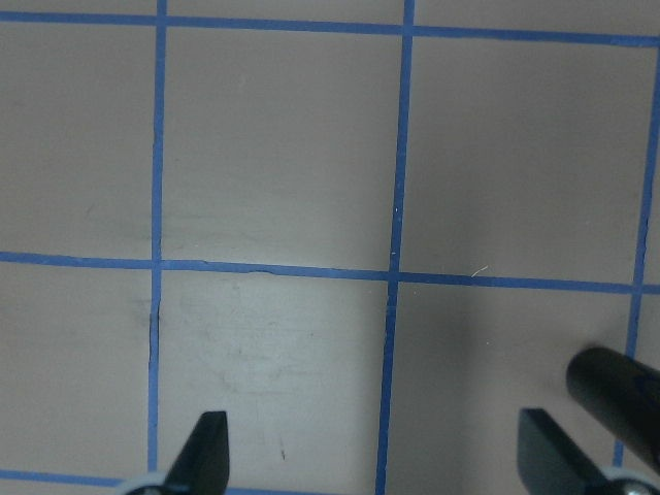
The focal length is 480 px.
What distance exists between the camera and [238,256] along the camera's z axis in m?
0.481

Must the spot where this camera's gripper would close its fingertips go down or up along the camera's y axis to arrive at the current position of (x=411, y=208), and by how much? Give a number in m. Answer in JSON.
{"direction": "up", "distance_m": 0.096}

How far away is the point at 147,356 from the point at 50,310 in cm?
11.2

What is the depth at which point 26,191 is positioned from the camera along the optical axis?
1.584 ft

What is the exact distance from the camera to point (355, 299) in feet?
1.577

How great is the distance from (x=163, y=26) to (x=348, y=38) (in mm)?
181

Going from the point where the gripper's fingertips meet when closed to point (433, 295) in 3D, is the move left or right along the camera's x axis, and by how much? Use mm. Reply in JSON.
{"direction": "right", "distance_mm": 87}

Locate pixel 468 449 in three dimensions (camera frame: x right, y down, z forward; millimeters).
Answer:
(138, 208, 489)

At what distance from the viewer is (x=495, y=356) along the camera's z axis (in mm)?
481

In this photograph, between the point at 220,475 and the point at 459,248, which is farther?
the point at 459,248

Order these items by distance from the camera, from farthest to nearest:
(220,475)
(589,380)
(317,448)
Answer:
(317,448) > (589,380) > (220,475)

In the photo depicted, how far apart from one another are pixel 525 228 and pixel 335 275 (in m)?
0.193

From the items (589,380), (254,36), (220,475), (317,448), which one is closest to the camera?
(220,475)

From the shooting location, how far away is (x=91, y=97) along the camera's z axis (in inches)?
18.62

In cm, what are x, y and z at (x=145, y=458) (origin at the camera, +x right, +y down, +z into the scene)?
(-19.9, 22.3, 50.2)

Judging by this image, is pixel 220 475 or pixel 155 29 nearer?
pixel 220 475

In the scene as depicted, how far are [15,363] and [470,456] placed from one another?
1.586 feet

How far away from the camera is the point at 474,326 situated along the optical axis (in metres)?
0.479

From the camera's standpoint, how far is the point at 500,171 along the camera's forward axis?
1.528ft

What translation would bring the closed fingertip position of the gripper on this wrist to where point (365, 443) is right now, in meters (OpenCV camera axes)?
(0.020, 0.145, 0.332)

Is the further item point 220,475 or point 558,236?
point 558,236

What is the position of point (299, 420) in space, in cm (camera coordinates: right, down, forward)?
(-3.6, 17.9, 49.3)

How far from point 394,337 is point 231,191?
0.220 meters

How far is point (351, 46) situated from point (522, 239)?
25.2 centimetres

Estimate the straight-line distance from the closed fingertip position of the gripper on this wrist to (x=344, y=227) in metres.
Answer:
0.324

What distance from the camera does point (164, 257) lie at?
0.484 m

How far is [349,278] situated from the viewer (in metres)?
0.479
